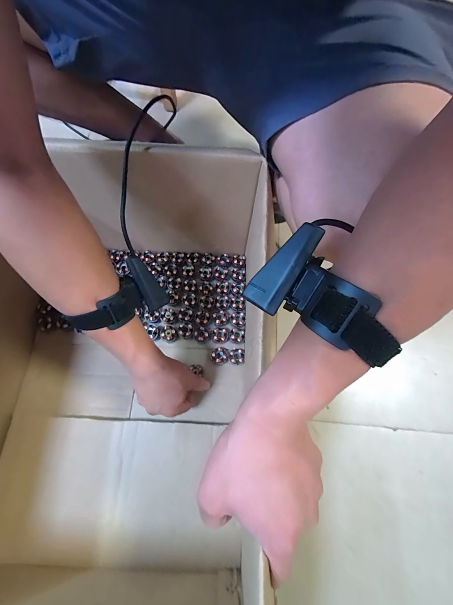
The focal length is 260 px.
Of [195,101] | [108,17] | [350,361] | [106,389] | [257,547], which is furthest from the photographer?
[195,101]

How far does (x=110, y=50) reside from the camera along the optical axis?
333 millimetres

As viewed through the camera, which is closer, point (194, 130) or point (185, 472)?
point (185, 472)

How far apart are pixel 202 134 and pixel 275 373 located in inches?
27.67

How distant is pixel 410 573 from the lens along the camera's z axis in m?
0.425

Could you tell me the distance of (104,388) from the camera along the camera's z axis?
0.457 meters

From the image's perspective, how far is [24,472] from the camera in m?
0.399

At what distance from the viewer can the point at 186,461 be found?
420 mm

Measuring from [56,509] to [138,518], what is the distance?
0.119 m

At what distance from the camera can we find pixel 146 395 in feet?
1.164

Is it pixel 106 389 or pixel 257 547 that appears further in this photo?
pixel 106 389

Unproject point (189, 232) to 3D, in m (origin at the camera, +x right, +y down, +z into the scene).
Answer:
(-0.069, -0.133, 0.496)

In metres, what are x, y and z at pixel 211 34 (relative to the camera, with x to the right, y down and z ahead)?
(-0.018, -0.314, 0.308)

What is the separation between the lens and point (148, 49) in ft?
1.111

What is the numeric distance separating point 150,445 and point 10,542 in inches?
8.51

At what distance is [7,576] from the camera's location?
0.348m

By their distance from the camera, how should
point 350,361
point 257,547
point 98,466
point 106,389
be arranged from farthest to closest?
point 106,389
point 98,466
point 257,547
point 350,361

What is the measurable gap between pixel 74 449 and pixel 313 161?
509 millimetres

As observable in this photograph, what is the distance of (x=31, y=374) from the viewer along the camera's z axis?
462 mm

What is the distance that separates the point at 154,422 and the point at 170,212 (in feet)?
1.163

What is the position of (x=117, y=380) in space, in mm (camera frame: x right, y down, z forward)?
(-191, 136, 459)

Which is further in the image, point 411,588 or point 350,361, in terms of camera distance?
point 411,588

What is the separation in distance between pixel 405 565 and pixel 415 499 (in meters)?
0.099
